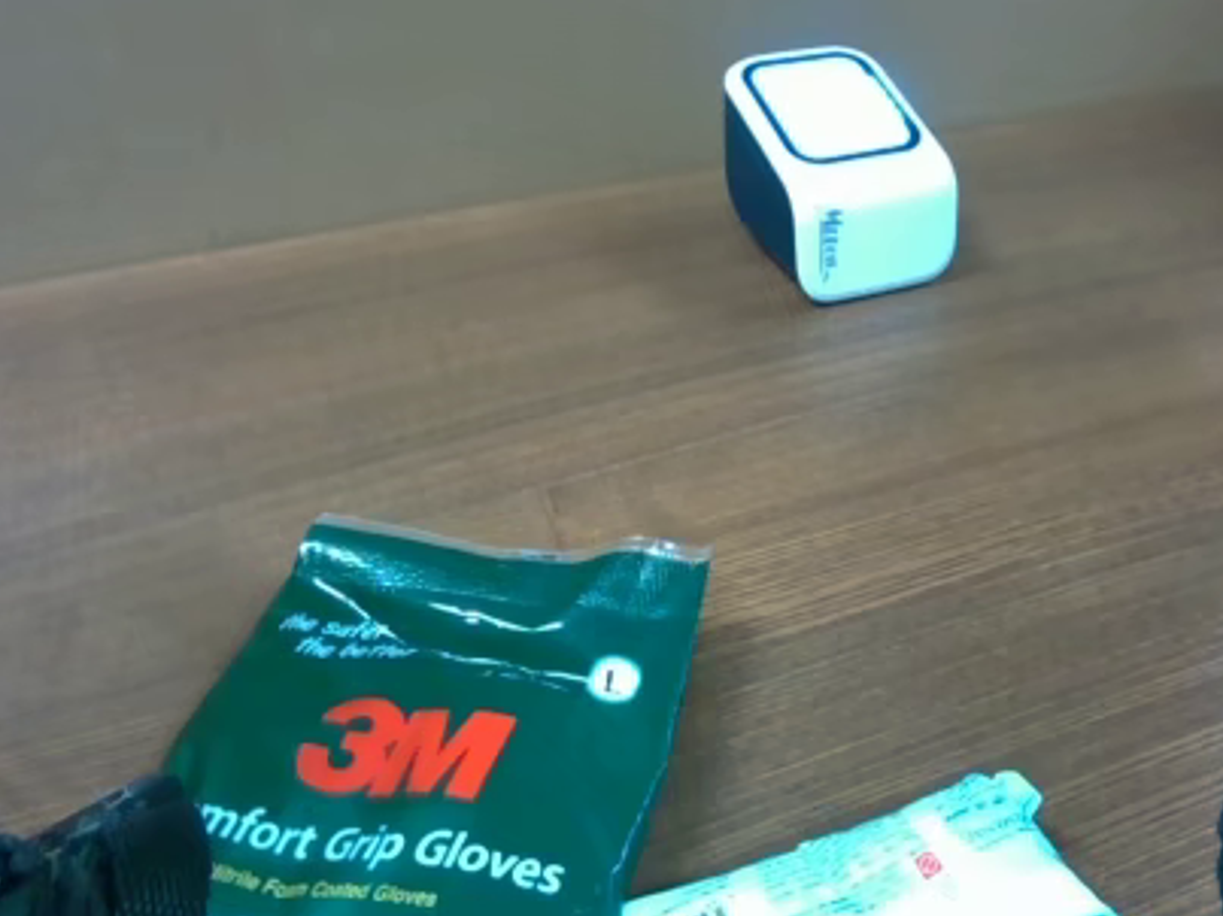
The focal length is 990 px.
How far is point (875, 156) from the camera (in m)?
0.469
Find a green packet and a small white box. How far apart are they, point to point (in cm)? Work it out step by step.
Green packet: pixel (423, 747), depth ≈ 26.2 cm
Small white box: pixel (833, 156), depth ≈ 46.7 cm
Offset in the image plane ≈ 26.1 cm
Depth offset = 46.7 − 26.2 = 20.5 cm
Straight-line distance = √(offset in the image plane² + depth offset²) = √(26.1² + 20.5²) = 33.2 cm
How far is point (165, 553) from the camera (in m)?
0.353
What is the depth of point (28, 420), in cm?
42.1
